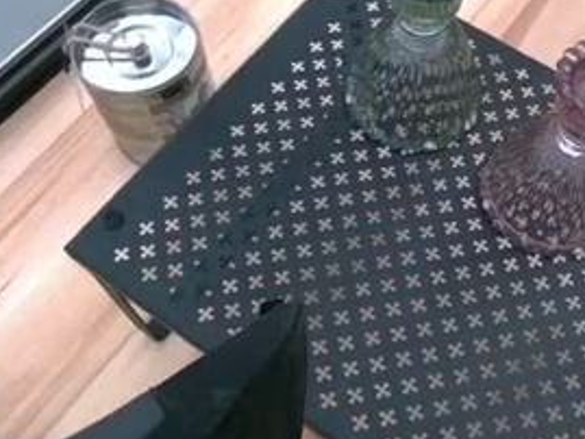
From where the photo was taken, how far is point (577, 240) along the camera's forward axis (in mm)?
299

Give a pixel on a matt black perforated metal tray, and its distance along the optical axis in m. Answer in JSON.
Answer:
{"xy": [414, 361], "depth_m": 0.293}

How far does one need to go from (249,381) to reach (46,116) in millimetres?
491

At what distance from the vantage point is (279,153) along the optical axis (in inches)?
13.49

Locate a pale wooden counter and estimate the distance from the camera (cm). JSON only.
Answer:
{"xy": [22, 290], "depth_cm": 47.4}

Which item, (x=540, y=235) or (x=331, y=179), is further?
(x=331, y=179)

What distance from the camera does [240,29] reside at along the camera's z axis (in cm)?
55.4

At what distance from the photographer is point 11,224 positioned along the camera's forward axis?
495mm

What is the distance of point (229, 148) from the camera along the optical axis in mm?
346

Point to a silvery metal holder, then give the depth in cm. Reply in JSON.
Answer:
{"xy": [138, 77], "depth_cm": 43.2}

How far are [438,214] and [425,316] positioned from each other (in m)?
0.050

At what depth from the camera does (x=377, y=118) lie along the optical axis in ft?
1.091

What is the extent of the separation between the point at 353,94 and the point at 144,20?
0.170 meters

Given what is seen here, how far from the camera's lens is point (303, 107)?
13.91 inches

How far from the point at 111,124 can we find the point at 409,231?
0.230 metres

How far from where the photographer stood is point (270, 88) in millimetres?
360

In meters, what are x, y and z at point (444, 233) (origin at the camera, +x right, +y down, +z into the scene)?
(0.071, 0.006, 0.318)

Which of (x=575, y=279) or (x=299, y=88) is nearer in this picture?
(x=575, y=279)

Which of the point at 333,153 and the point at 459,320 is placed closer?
the point at 459,320

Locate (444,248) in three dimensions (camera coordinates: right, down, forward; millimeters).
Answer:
(70, 13, 314)
